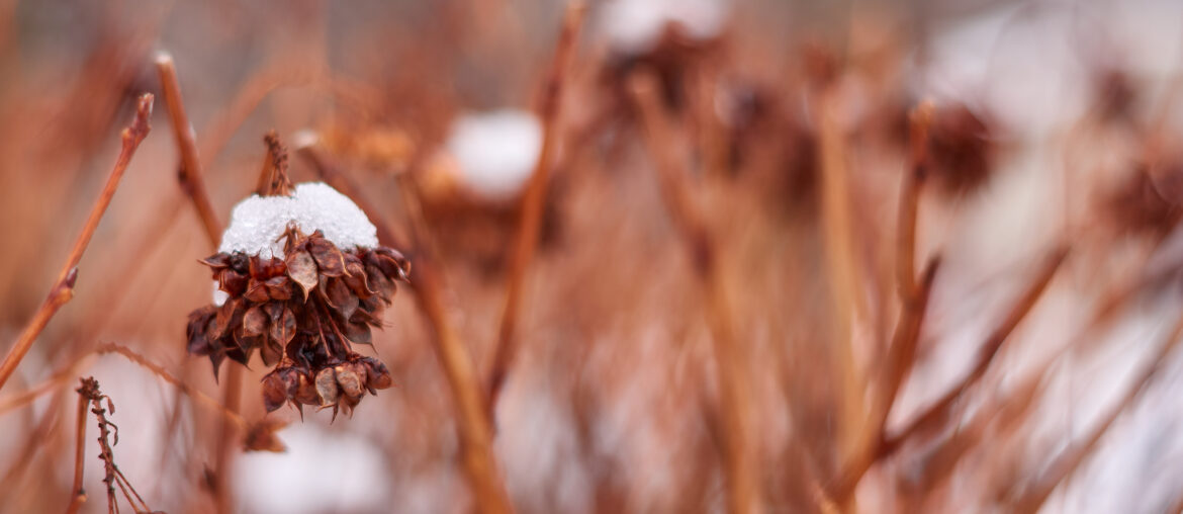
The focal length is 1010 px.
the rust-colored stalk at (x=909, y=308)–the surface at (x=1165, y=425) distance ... 26.5 cm.
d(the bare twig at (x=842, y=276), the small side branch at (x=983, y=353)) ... 8.9 cm.
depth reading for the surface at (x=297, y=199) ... 24.4 cm.
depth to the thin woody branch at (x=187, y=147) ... 25.8 cm.
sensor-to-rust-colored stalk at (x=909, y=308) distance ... 27.6 cm.
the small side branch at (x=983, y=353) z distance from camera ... 27.7 cm.
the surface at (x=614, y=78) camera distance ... 50.8 cm.
